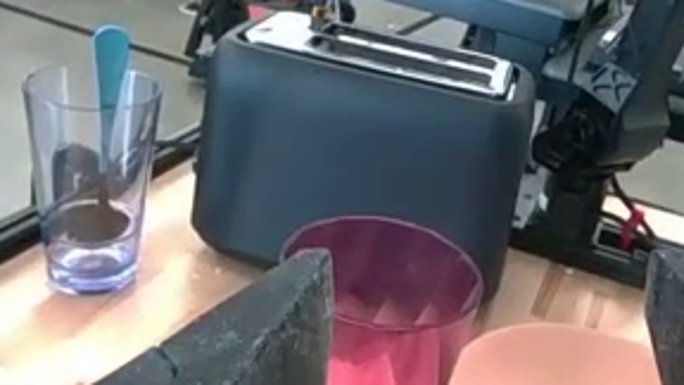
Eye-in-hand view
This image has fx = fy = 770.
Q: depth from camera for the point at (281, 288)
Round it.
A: I'd estimate 9 cm.
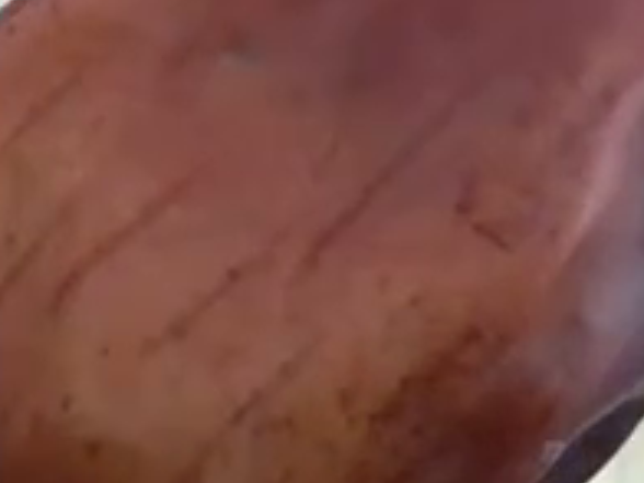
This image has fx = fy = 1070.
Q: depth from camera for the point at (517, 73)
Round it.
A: I'd estimate 6 cm.
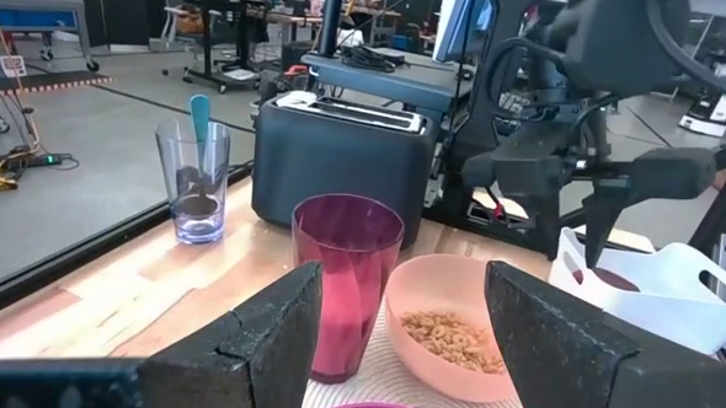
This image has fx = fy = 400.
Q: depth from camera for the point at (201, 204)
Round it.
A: I'd estimate 51 cm.
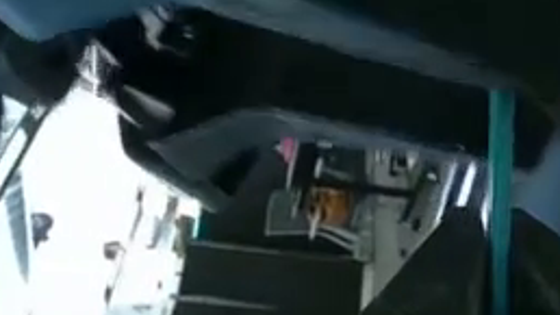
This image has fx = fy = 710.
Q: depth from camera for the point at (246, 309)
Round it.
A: I'd estimate 517 cm.
